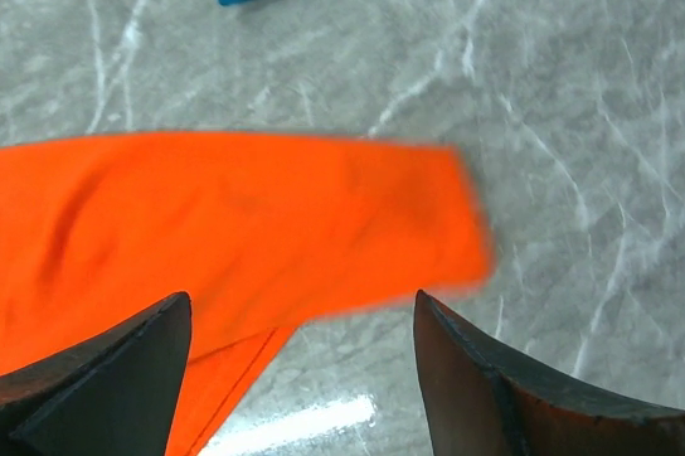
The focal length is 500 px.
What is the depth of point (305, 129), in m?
0.30
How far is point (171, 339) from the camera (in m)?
0.13
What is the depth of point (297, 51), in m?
0.30
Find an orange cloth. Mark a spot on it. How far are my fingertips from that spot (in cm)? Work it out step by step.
Where the fingertips would meet: pixel (299, 306), depth ≈ 14.9 cm
Orange cloth: pixel (39, 243), depth ≈ 33.4 cm
Forward = object depth - fingertip depth = 33.4 - 14.9 = 18.5 cm
Right of the fingertips ≈ -18.3 cm
Down from the fingertips ≈ -1.9 cm
Distance = √(forward² + right² + down²) = √(18.5² + (-18.3)² + (-1.9)²) = 26.1 cm
